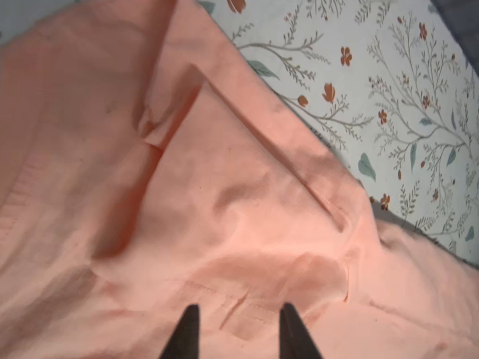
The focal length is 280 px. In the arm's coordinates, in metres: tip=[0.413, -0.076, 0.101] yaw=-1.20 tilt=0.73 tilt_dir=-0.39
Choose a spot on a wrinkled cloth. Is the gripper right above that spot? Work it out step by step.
Wrinkled cloth: at (140, 191)
Where the gripper would land: (168, 266)
Gap right in the picture ≈ -0.012 m
Gap up in the picture ≈ 0.038 m
Picture right, in the arm's axes = (cos(yaw), sin(yaw)) = (cos(-1.20), sin(-1.20)) = (0.362, -0.932)
Picture up, in the arm's axes = (-sin(yaw), cos(yaw)) = (0.932, 0.362)
Move = gap right * picture right + gap up * picture up = -0.012 * (0.362, -0.932) + 0.038 * (0.932, 0.362) = (0.031, 0.025) m
New position = tip + move = (0.413, -0.076) + (0.031, 0.025) = (0.444, -0.051) m
Distance to move = sqrt(0.031^2 + 0.025^2) = 0.040 m
Lined up (within 0.02 m)? 0.040 >= 0.02, so no
